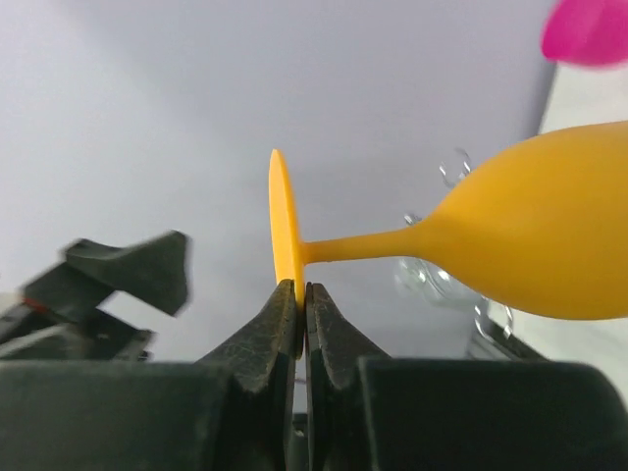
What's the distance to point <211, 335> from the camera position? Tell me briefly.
In this image, the depth of point <211, 335> is roughly 0.709 meters.
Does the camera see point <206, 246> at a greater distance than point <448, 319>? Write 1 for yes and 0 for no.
0
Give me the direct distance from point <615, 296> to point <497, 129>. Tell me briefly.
A string stretched from point <615, 296> to point <497, 129> would measure 0.640 meters.
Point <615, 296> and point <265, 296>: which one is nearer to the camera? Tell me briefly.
The nearer to the camera, of point <615, 296> and point <265, 296>, is point <615, 296>.
